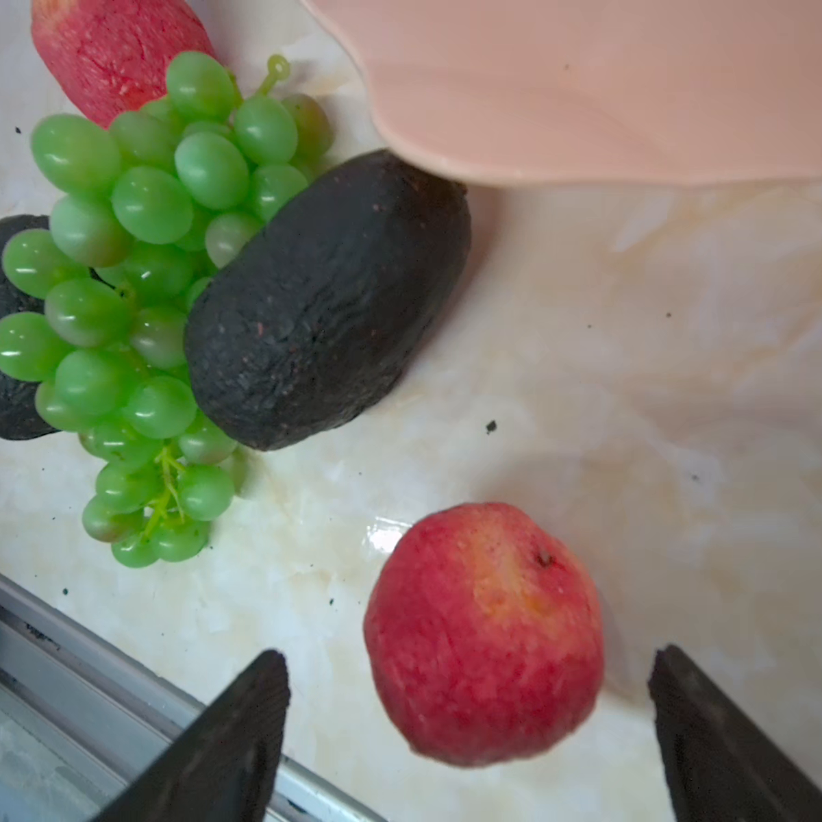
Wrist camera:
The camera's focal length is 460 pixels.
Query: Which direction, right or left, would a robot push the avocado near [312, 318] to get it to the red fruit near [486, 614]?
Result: Right
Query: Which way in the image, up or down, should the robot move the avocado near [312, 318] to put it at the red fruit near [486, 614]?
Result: Down
